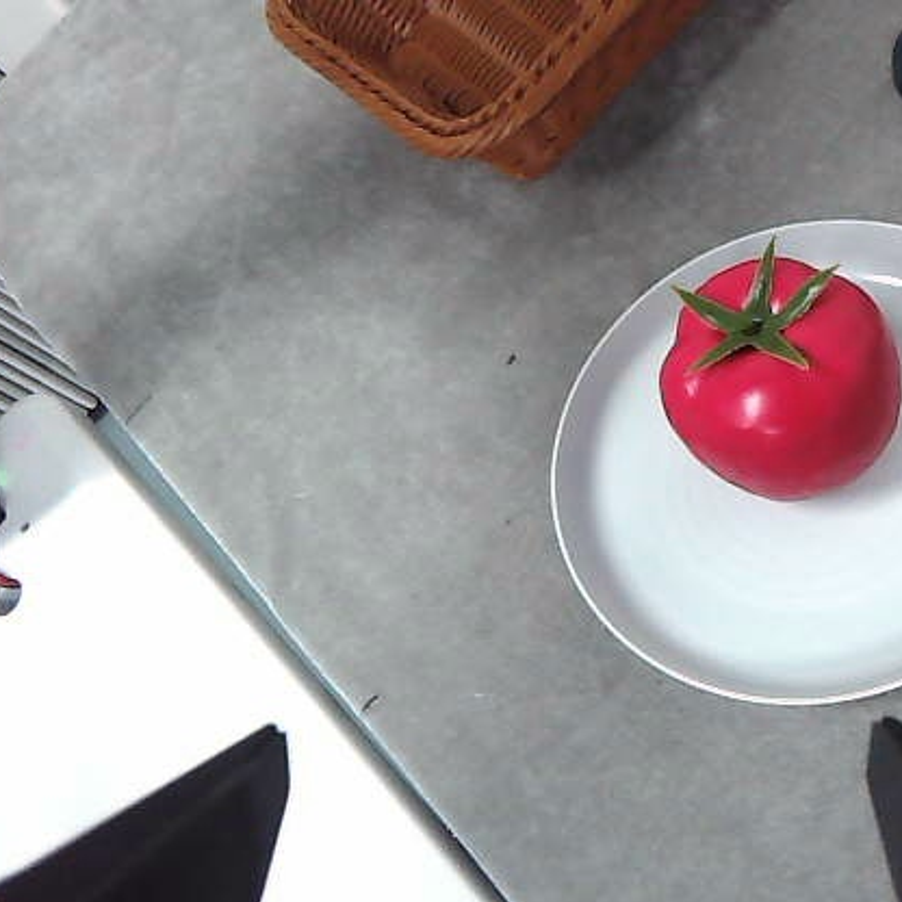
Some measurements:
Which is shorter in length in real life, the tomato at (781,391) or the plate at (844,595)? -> the tomato
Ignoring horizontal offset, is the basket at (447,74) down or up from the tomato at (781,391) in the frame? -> up
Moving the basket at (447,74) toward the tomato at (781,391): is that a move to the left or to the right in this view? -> right
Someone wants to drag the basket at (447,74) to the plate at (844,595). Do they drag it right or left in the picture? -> right
